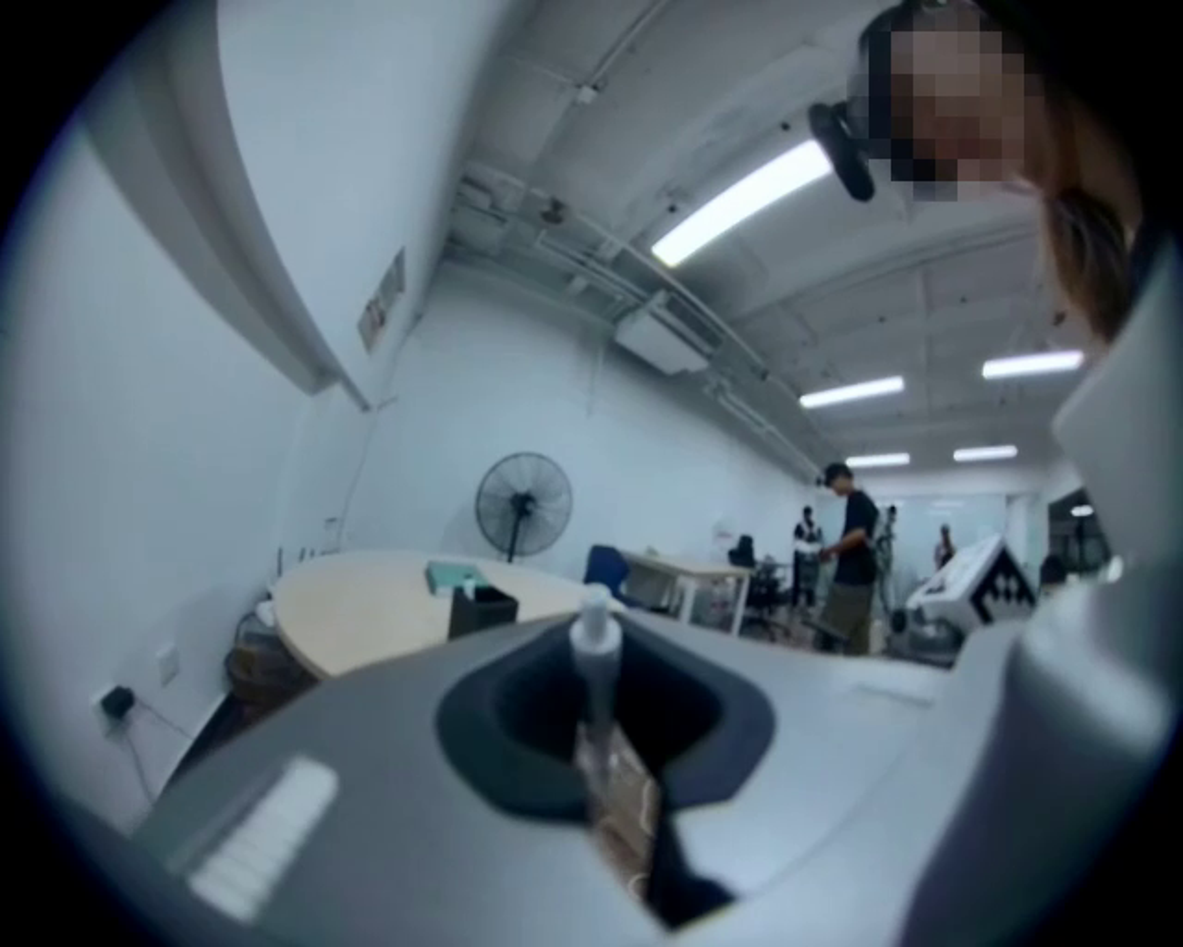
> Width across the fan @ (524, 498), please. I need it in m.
Somewhere near 0.77 m.
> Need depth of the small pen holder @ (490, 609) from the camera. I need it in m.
Estimated at 0.41 m.
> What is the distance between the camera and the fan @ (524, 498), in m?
Depth: 2.02 m.
